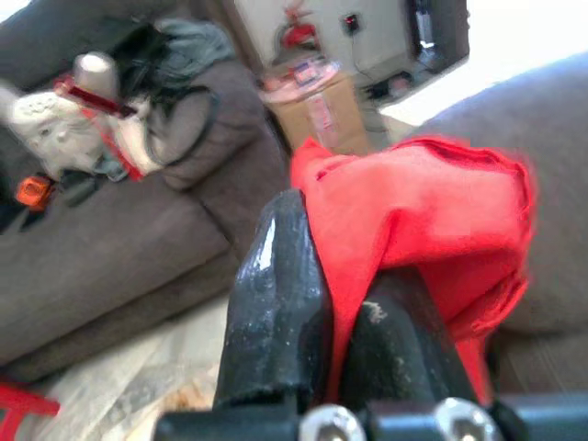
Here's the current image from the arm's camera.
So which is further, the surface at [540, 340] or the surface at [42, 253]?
the surface at [42, 253]

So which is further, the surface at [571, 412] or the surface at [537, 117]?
the surface at [537, 117]

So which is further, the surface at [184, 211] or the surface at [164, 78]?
the surface at [164, 78]

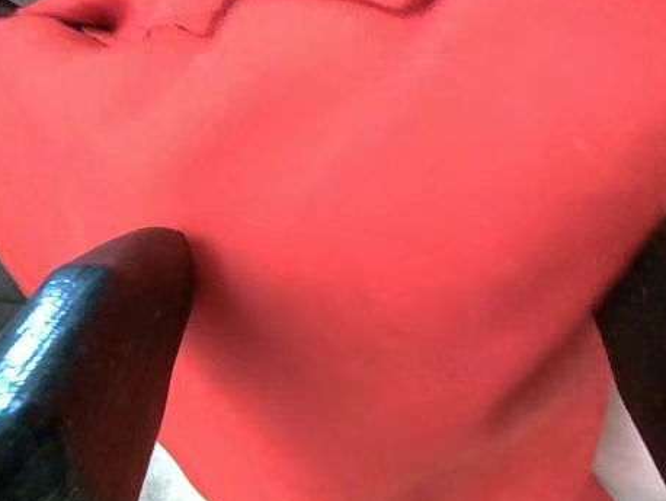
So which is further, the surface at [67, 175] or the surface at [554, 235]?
the surface at [67, 175]

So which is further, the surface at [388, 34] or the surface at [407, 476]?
the surface at [407, 476]

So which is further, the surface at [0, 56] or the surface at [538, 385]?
the surface at [0, 56]

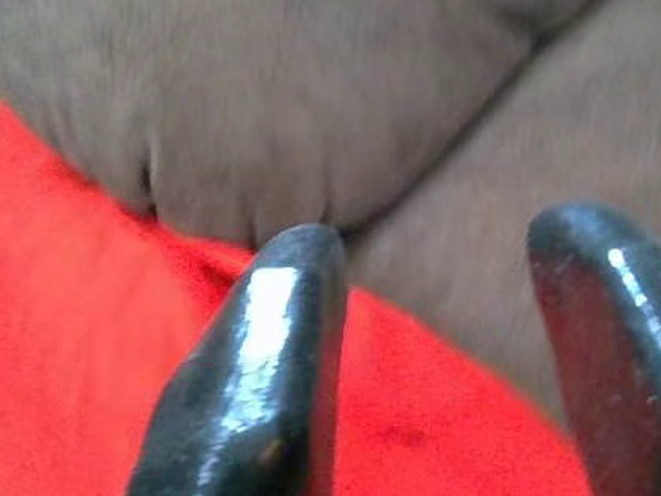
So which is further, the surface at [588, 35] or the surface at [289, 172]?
the surface at [588, 35]

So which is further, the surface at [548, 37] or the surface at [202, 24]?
the surface at [548, 37]

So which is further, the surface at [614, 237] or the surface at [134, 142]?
the surface at [134, 142]

